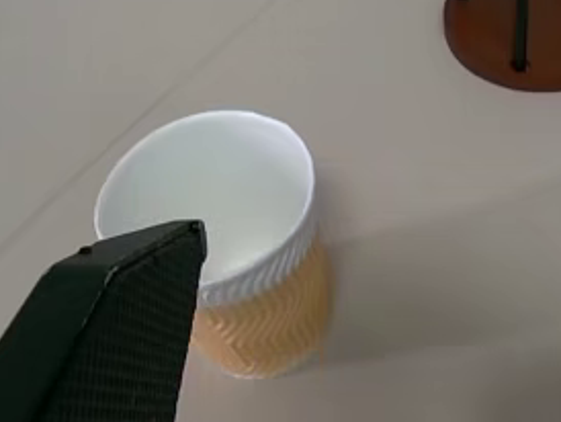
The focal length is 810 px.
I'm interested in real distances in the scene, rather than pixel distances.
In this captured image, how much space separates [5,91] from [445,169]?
0.26 metres

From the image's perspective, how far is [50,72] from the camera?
18.46 inches

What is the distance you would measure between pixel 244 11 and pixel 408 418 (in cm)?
26.0

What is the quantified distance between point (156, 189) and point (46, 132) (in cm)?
16.7

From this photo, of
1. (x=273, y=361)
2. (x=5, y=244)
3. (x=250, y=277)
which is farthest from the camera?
(x=5, y=244)

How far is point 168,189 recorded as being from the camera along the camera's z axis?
29.8 centimetres

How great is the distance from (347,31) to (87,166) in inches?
5.97

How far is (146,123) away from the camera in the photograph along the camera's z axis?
1.397 feet

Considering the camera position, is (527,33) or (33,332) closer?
(33,332)

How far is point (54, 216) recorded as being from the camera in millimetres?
403

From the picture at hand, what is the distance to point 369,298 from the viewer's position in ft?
1.09

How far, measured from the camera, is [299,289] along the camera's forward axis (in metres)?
0.28

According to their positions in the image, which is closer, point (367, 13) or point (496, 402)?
point (496, 402)

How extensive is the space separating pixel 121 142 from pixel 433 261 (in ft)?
0.58

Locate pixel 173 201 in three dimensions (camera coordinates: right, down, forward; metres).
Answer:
(-0.038, -0.004, 0.300)

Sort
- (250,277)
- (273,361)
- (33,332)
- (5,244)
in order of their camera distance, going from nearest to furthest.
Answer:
(33,332) < (250,277) < (273,361) < (5,244)

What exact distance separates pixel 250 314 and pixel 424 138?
0.15m

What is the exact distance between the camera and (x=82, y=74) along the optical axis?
461 mm

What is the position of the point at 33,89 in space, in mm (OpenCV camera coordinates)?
(-135, -68, 464)

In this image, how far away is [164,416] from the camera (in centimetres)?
9.2

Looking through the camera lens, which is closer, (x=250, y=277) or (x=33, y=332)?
(x=33, y=332)

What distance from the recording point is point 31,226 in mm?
402

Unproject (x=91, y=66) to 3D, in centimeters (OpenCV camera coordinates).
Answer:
(-10.4, -8.1, 46.3)
